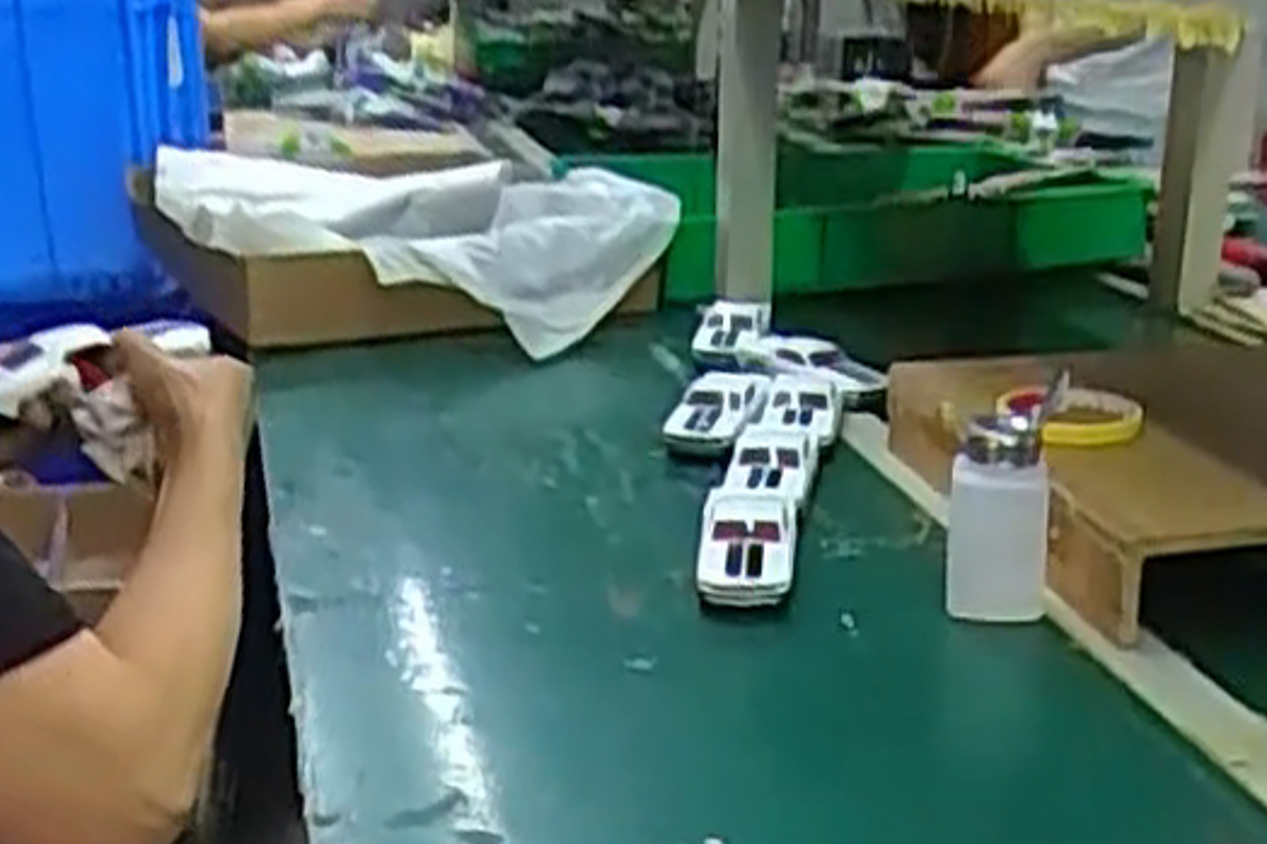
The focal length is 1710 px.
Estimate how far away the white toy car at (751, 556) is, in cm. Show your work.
Opposite edges: (745, 492), (745, 608)
True size ≈ 6.8 cm
Apparent size = 608 - 492 = 116 px
Distance = focal length * true size / apparent size = 1710 * 6.8 / 116 = 100.2 cm
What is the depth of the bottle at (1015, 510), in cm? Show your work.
Opposite edges: (1058, 367), (1030, 622)
True size ≈ 13.9 cm
Apparent size = sqrt((1058 - 1030)^2 + (622 - 367)^2) = 257 px
Distance = focal length * true size / apparent size = 1710 * 13.9 / 257 = 92.5 cm
